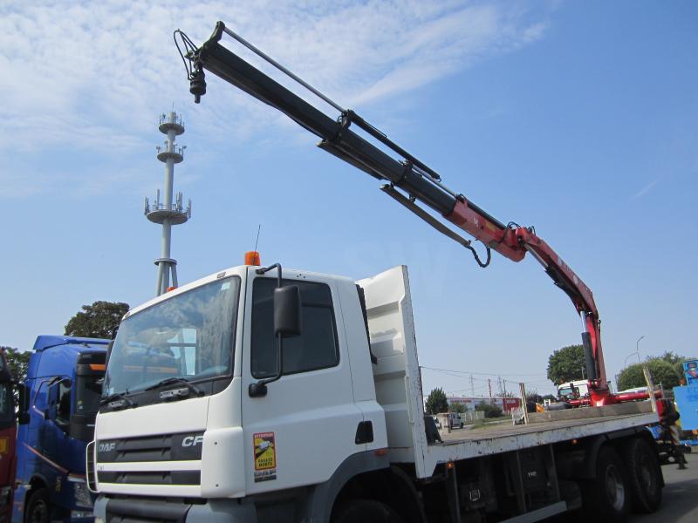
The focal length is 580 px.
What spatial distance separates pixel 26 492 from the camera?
314 inches

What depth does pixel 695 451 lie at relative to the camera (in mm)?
16281

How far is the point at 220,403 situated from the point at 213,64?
3464mm

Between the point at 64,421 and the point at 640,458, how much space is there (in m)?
7.80

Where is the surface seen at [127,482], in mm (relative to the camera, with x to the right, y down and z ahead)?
(-1597, 1597, 4168)

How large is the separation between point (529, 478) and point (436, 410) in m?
2.79

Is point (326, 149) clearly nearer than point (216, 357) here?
No

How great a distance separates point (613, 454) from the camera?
738cm

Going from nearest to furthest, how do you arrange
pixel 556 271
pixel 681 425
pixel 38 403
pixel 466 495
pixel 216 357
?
1. pixel 216 357
2. pixel 466 495
3. pixel 38 403
4. pixel 556 271
5. pixel 681 425

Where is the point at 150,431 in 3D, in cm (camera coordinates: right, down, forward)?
(-137, 117, 398)

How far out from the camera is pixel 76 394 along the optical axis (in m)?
7.60

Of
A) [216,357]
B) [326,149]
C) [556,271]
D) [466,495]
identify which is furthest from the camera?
[556,271]

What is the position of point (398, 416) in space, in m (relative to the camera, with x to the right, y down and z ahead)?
(0.40, 1.25, 4.64)

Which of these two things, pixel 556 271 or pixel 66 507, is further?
pixel 556 271

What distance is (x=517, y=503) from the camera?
5699 mm

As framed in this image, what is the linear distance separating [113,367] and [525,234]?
725cm

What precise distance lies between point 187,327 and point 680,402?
14477 mm

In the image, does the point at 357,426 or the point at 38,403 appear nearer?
the point at 357,426

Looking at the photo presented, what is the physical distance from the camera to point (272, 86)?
19.9 ft

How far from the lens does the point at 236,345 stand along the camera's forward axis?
3.72 m

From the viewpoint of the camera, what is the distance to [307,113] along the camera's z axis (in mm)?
6477

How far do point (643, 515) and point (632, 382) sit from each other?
58291 mm

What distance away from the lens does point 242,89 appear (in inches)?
232
